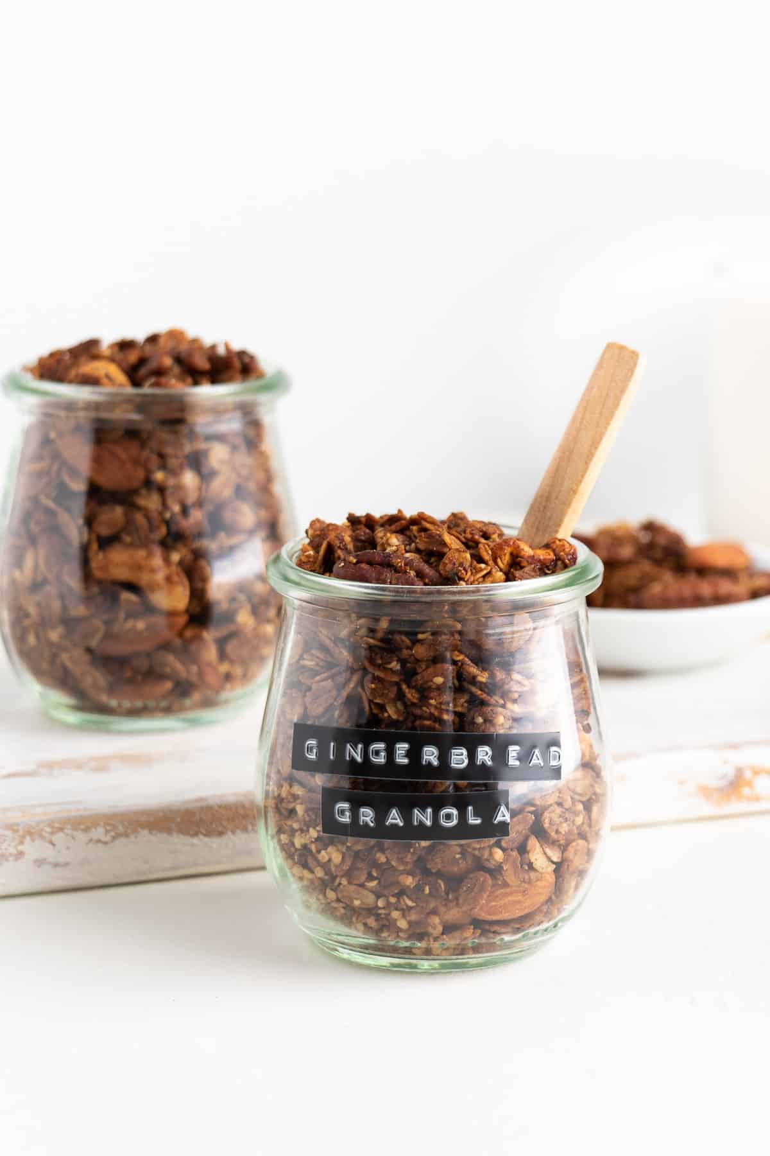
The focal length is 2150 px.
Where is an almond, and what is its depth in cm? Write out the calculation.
Location: (516, 898)
Edges: (473, 916), (553, 884)
Span in pixels = √((553 − 473)² + (916 − 884)²) = 86 px
Real span ≈ 1.8 cm
Distance = focal length × real span ÷ span in pixels = 2150 × 1.8 ÷ 86 = 45.0 cm
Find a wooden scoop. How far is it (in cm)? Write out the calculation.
Location: (583, 445)
Edges: (534, 544), (629, 350)
Span in pixels = √((629 − 534)² + (544 − 350)²) = 216 px
Real span ≈ 4.9 cm
Distance = focal length × real span ÷ span in pixels = 2150 × 4.9 ÷ 216 = 48.8 cm
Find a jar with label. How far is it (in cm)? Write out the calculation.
Location: (433, 755)
Edges: (430, 966), (443, 523)
Span in pixels = √((443 − 430)² + (966 − 523)²) = 443 px
Real span ≈ 9.4 cm
Distance = focal length × real span ÷ span in pixels = 2150 × 9.4 ÷ 443 = 45.6 cm
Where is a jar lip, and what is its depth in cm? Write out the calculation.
Location: (456, 595)
Edges: (269, 582), (599, 582)
Span in pixels = 599 − 269 = 330 px
Real span ≈ 7.0 cm
Distance = focal length × real span ÷ span in pixels = 2150 × 7.0 ÷ 330 = 45.6 cm
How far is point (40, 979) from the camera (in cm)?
47.7
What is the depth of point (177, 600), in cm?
56.2
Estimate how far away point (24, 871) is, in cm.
52.3
